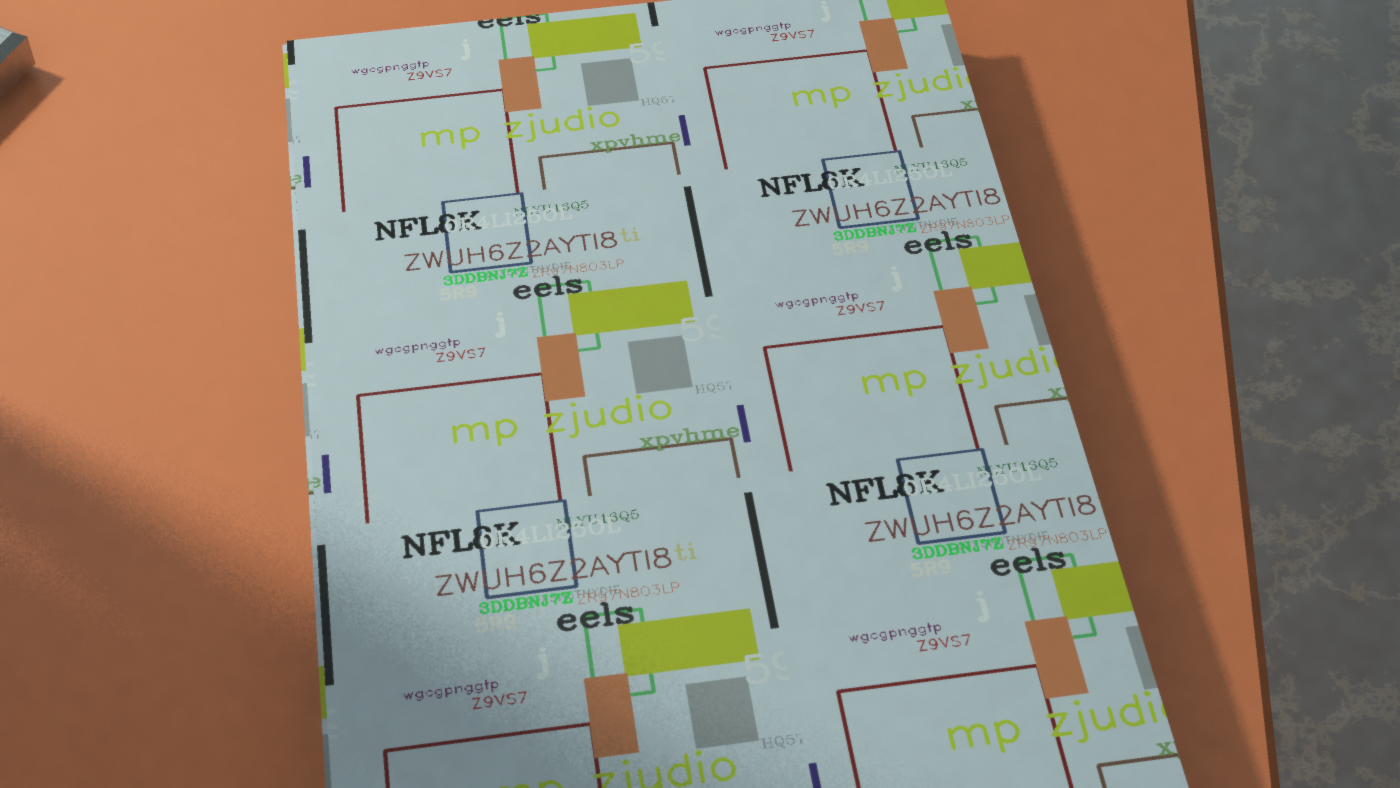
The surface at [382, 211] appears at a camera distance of 48 cm.
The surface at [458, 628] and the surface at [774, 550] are 6 cm apart.
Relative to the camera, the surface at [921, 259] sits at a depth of 47 cm.
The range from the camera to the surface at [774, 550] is 43 cm.
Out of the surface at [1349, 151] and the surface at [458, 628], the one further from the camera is the surface at [1349, 151].
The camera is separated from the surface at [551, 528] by 43 cm.
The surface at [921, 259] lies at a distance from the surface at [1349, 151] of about 97 cm.
